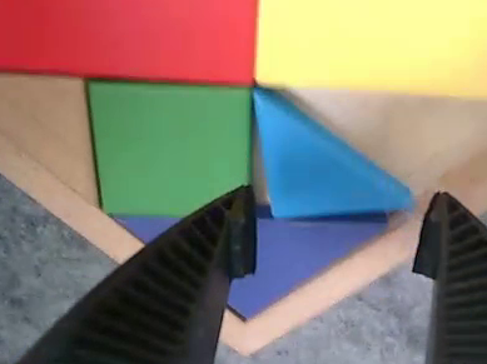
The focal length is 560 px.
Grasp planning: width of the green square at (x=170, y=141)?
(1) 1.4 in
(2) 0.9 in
1
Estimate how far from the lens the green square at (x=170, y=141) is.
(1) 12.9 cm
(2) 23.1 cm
1
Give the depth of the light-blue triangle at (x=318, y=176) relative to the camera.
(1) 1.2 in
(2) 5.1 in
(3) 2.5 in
2
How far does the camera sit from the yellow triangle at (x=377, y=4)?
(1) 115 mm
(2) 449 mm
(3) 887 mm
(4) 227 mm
1
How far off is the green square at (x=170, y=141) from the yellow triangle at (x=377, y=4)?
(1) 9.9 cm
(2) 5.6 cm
2
